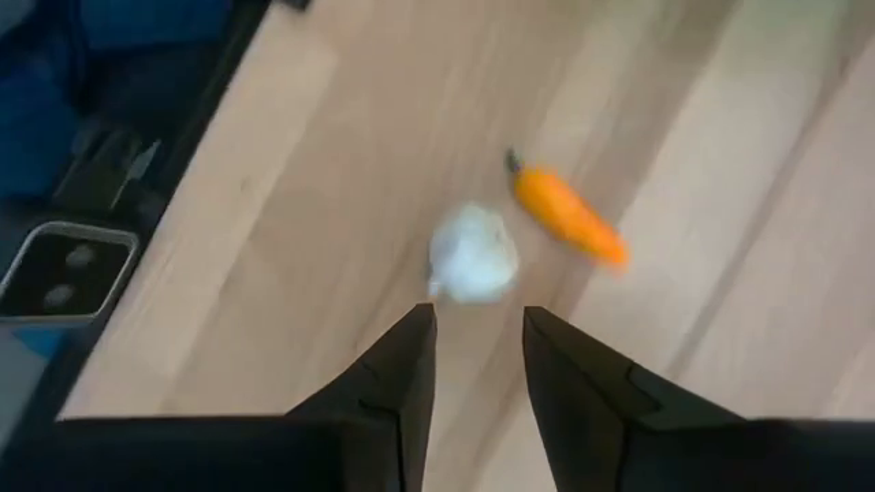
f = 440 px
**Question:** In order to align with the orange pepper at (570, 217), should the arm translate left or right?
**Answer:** right

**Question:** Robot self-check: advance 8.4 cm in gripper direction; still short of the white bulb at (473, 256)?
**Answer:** nope

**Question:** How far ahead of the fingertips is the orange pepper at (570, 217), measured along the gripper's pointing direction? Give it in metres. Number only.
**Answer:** 0.063

